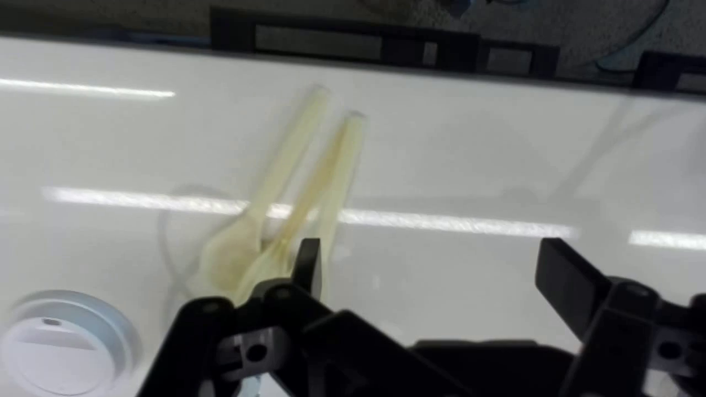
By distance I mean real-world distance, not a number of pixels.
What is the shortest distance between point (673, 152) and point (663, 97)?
35 millimetres

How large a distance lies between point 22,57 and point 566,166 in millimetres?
319

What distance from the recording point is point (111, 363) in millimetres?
286

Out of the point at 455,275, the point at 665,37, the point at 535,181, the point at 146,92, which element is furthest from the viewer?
the point at 665,37

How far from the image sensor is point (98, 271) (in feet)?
0.91

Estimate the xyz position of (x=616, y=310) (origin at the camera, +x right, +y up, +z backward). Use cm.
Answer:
(6.4, -2.7, -9.9)

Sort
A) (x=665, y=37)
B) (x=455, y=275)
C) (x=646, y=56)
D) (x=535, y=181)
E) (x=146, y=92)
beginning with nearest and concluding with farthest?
(x=146, y=92) → (x=535, y=181) → (x=455, y=275) → (x=646, y=56) → (x=665, y=37)

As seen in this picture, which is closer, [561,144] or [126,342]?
[561,144]

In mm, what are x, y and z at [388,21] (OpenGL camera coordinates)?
(85, 442, -1001)

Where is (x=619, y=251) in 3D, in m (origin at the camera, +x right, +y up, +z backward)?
(0.178, -0.035, -0.273)

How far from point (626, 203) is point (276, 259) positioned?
0.754ft

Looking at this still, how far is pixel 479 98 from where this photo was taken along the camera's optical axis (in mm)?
233

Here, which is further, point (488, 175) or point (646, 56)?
point (646, 56)

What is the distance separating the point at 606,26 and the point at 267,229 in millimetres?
1107

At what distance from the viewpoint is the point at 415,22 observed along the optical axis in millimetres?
1004

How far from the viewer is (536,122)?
0.783 feet

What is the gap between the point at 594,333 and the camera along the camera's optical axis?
0.295ft

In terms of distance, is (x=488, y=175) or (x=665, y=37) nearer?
(x=488, y=175)

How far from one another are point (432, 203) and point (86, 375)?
27.2cm

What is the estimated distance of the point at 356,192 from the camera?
0.839 ft

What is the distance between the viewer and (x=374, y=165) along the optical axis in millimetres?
249

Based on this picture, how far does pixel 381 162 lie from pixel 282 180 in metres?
0.06

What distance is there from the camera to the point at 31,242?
0.877ft
